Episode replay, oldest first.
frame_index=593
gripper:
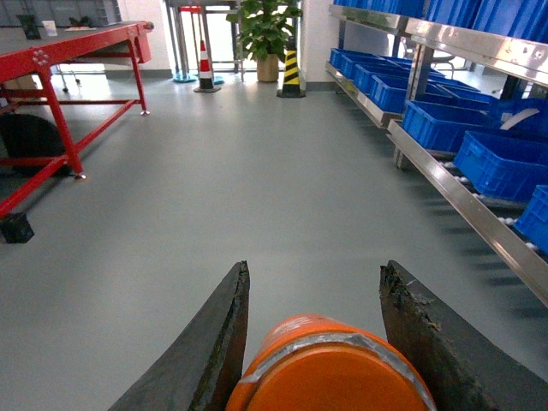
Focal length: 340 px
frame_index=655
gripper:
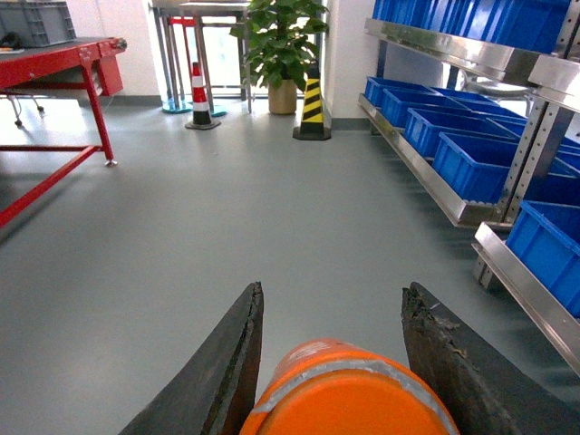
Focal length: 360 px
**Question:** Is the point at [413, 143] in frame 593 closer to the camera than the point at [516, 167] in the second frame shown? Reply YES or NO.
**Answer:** NO

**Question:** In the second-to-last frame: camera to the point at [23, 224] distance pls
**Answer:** 172.1 cm

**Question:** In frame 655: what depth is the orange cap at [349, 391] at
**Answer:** 6.5 cm

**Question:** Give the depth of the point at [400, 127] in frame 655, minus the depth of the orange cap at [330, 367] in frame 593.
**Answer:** 236.7 cm

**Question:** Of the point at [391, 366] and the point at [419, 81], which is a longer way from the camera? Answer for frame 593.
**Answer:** The point at [419, 81]

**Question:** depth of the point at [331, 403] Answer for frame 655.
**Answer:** 6.4 cm

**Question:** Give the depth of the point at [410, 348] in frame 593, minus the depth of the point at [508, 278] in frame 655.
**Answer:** -114.7 cm

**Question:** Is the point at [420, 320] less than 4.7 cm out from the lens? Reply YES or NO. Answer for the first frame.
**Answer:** NO

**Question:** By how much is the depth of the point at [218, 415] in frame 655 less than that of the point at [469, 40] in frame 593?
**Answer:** 132.7 cm

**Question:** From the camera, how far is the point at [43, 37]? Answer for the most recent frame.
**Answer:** 220.0 cm

